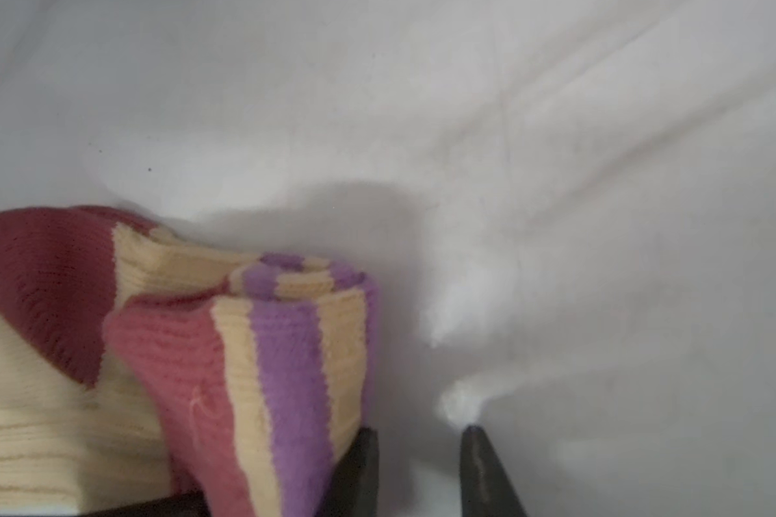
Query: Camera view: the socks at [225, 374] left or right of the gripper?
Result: left
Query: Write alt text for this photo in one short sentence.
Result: Striped red, cream and purple knitwear, probably a sock, lies on a white surface near dark gripper tips.
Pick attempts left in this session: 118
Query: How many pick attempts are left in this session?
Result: 118 pick attempts
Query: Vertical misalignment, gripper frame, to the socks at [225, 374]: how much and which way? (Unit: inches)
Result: up: 1.0
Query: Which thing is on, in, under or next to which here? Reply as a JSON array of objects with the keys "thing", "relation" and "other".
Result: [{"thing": "striped knitted item", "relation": "on", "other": "white surface"}, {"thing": "dark gripper tips", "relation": "next to", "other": "striped knitted item"}]
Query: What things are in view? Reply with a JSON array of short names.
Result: ["striped knitted item, probably a sock", "white surface", "dark gripper tips"]
